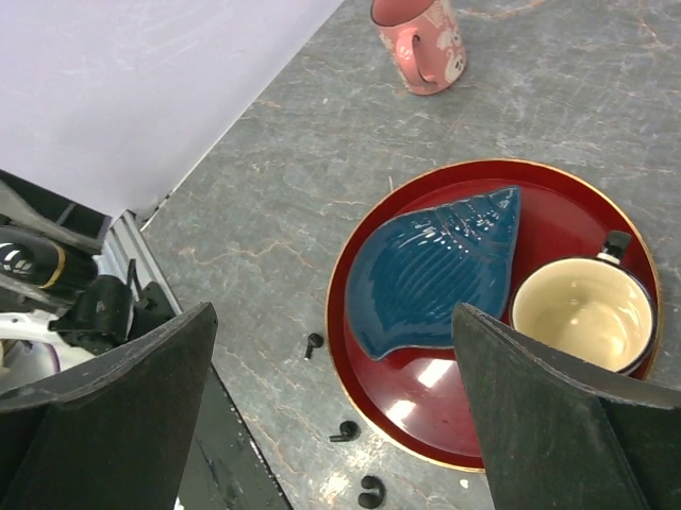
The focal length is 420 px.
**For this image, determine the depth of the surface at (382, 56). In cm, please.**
62.0 centimetres, roughly.

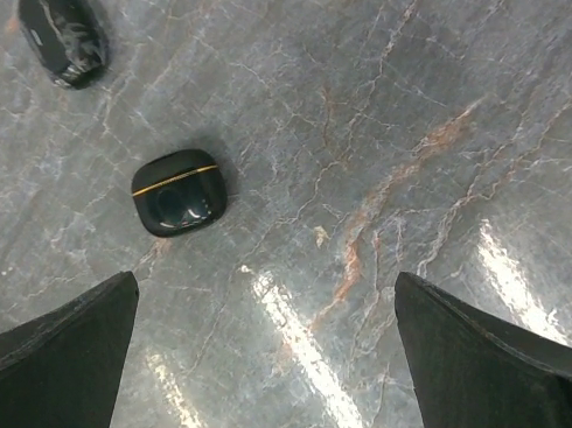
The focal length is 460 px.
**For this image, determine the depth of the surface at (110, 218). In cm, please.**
28.2 centimetres, roughly.

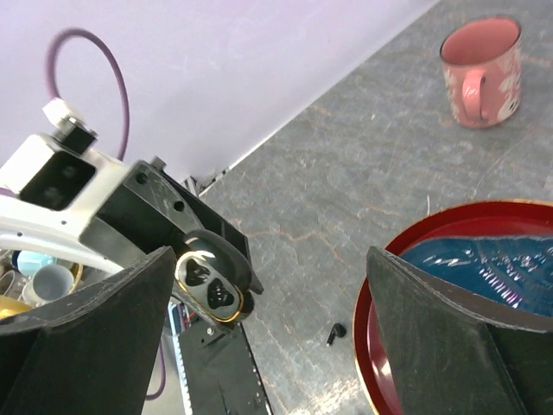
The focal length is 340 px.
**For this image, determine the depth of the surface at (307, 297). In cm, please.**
48.6 centimetres, roughly.

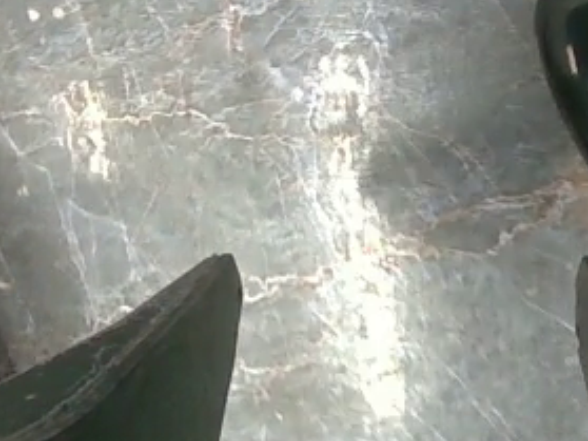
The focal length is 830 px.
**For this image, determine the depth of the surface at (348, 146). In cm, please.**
17.8 centimetres, roughly.

